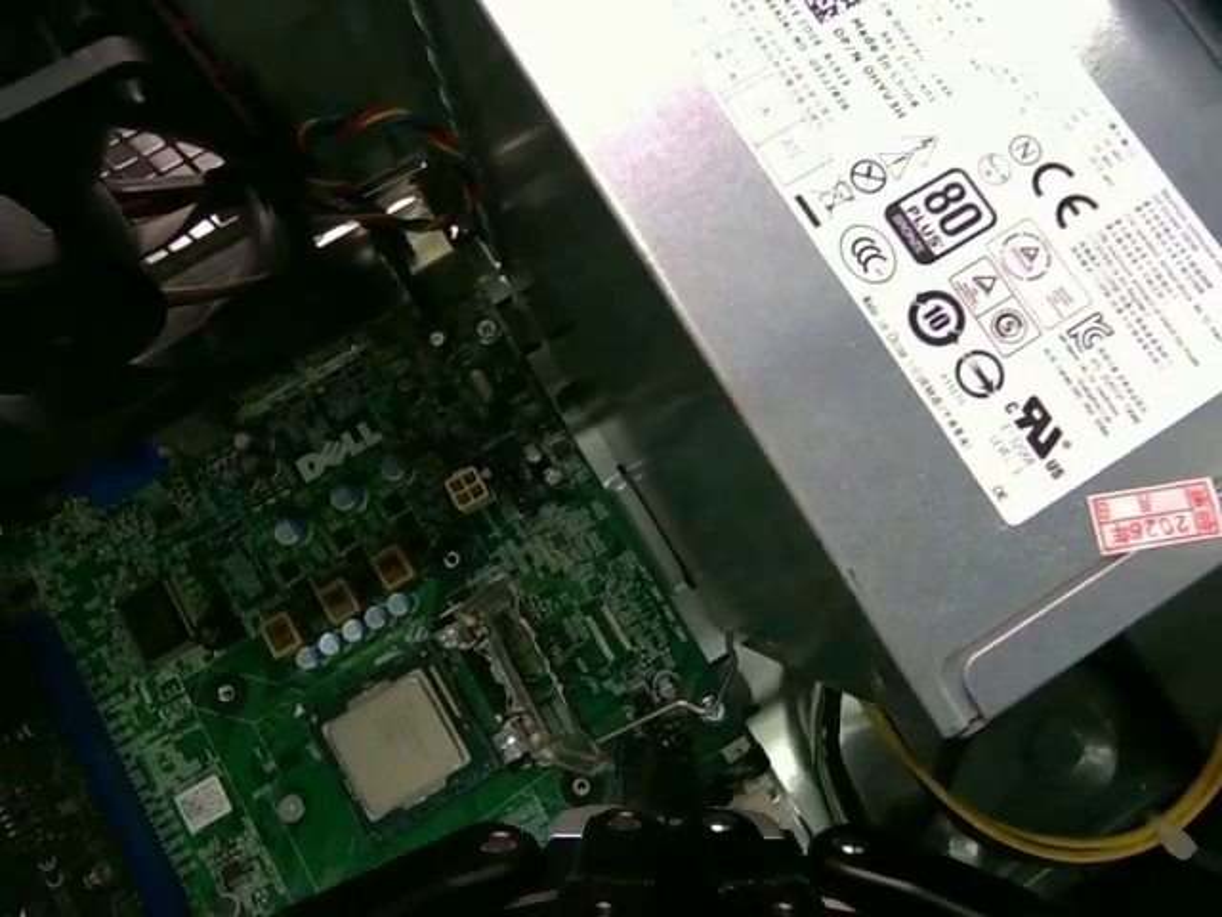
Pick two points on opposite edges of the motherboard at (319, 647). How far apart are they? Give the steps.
True size: about 16.3 cm
Edge pixels: (92, 764), (607, 501)
Apparent size = sqrt((607 - 92)^2 + (764 - 501)^2) = 578 px
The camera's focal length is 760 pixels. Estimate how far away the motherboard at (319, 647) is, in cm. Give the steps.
Distance = focal length * true size / apparent size = 760 * 16.3 / 578 = 21.4 cm
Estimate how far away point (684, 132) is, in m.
0.09
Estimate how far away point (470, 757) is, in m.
0.21
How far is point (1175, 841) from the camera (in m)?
0.15
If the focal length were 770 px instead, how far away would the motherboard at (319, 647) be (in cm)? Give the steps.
Distance = focal length * true size / apparent size = 770 * 16.3 / 578 = 21.7 cm
